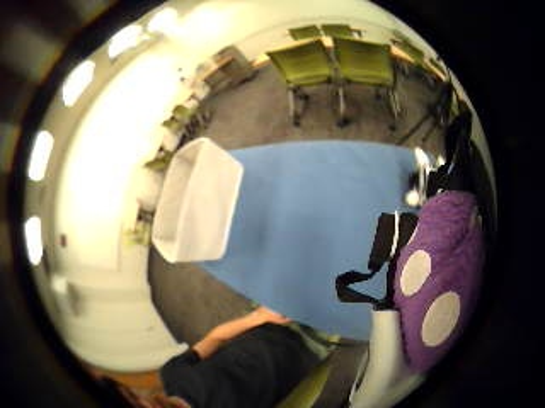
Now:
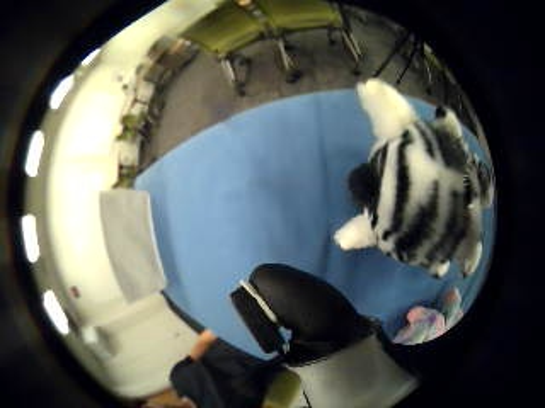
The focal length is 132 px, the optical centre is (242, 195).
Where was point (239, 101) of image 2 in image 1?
[292, 130]
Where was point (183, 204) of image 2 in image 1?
[294, 178]
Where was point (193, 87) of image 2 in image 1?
[249, 105]
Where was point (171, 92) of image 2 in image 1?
[224, 102]
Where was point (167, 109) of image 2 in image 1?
[218, 116]
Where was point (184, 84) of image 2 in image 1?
[241, 99]
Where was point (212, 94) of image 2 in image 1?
[268, 116]
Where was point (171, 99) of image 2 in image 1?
[223, 108]
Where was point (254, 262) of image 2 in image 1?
[359, 216]
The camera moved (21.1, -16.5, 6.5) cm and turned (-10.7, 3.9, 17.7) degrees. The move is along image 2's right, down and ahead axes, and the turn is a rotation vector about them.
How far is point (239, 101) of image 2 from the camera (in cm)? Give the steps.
In image 1: (292, 130)
Lens distortion: too large to triangulate
Estimated depth ≈ 104.9 cm
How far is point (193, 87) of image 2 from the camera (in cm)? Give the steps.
In image 1: (249, 105)
Lens distortion: too large to triangulate
Estimated depth ≈ 147.7 cm
